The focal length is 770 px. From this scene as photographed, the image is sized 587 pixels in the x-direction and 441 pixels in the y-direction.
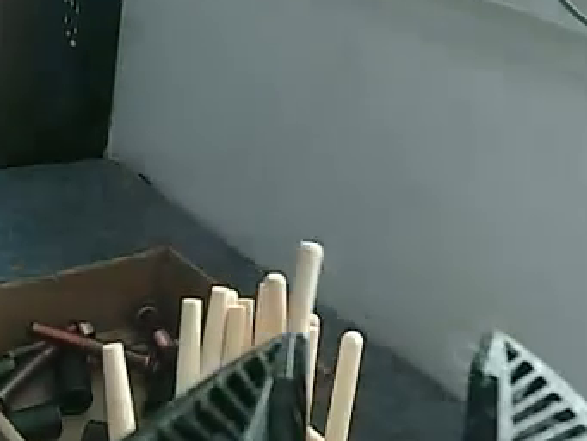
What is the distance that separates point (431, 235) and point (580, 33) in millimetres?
154

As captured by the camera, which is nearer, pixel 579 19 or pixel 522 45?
pixel 579 19

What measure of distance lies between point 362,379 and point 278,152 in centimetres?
17.8

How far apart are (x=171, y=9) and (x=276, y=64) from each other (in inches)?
4.85

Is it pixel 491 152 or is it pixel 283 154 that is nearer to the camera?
pixel 491 152

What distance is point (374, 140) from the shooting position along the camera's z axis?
50.2 cm

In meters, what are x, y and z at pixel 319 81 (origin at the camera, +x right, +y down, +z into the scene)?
(0.018, -0.094, 0.526)

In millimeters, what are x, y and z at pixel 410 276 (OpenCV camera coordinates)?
(76, 37, 502)

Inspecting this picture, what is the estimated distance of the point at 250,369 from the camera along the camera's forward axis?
12.0 cm

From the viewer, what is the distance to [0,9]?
628 mm

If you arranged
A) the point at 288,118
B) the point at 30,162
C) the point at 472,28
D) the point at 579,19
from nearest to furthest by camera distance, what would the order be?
the point at 579,19 < the point at 472,28 < the point at 288,118 < the point at 30,162

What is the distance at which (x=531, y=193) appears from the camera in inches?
16.84

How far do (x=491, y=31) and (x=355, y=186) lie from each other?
144 millimetres

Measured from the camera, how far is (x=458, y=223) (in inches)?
18.38

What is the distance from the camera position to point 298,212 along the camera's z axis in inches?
22.22

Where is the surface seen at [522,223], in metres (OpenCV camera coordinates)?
(0.131, 0.002, 0.436)

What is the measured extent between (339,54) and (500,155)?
134 mm

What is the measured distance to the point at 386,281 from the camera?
518 millimetres

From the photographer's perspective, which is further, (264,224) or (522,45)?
(264,224)

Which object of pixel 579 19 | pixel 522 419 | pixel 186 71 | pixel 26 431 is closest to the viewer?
pixel 522 419

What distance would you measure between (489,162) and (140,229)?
0.289 meters

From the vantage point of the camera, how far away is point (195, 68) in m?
0.616

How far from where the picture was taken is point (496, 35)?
424 millimetres
